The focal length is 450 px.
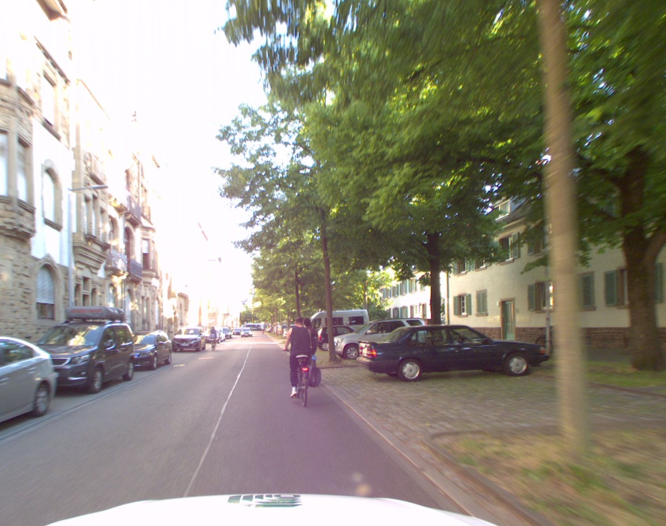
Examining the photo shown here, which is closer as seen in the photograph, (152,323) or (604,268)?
(604,268)

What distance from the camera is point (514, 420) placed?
273 inches

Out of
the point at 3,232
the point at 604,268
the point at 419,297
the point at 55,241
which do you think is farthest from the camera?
the point at 419,297

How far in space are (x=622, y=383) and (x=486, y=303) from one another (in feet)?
63.3

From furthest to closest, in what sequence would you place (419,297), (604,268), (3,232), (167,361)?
(419,297), (604,268), (167,361), (3,232)

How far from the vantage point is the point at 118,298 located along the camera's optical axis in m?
23.3

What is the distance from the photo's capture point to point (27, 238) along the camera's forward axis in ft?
44.5

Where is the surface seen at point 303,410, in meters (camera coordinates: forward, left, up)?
(7.96, 0.58, -2.68)

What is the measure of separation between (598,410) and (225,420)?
597 centimetres

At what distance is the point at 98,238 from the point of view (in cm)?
1957

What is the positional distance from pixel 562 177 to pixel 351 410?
526cm

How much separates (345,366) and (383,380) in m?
4.22

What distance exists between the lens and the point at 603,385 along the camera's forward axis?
9.97 m

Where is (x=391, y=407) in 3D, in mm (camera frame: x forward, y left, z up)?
(8286, -1030, -2654)

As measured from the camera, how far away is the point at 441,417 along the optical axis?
7.29 meters

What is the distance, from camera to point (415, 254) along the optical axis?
2332cm

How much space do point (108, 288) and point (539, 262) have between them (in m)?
19.2

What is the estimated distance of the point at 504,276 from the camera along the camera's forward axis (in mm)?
27062

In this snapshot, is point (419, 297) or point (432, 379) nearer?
point (432, 379)

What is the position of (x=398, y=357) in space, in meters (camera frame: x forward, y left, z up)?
(11.78, -1.59, -2.46)

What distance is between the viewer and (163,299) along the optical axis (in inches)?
1348

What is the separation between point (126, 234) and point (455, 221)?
19.7m

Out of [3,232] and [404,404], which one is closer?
[404,404]
